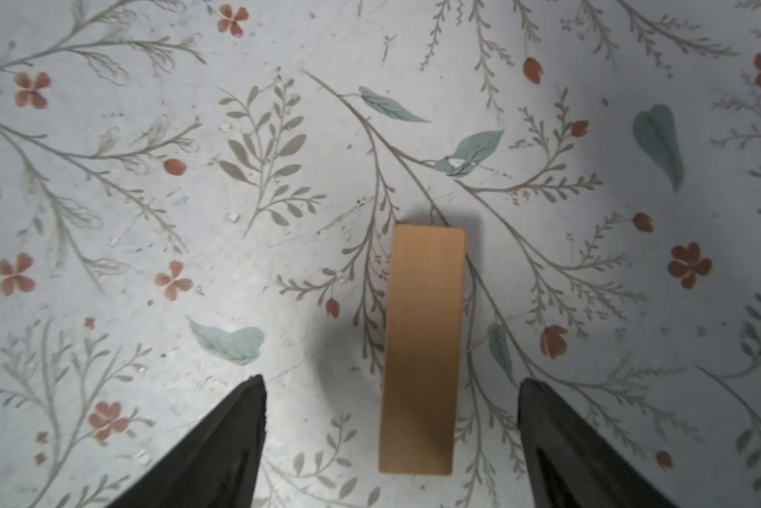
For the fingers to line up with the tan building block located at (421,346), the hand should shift 0.7 centimeters to the right.
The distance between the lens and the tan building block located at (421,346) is 10.4 centimeters.
